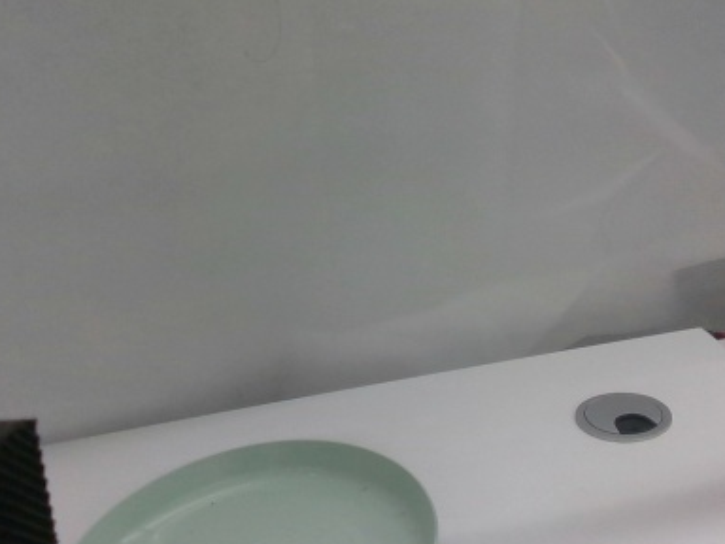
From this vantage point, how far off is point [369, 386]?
637 millimeters, roughly.
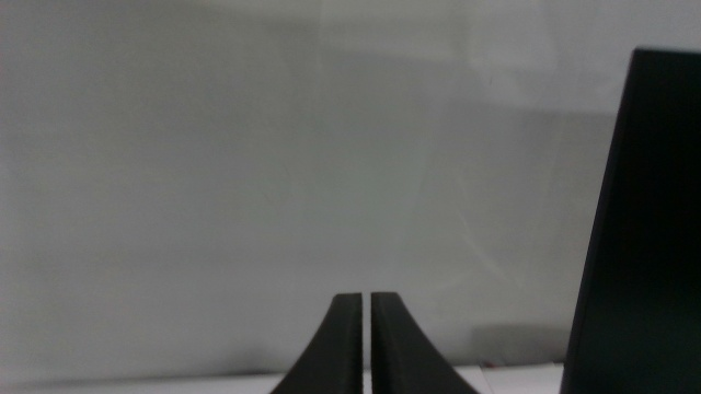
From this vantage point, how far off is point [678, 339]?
465 millimeters, roughly.
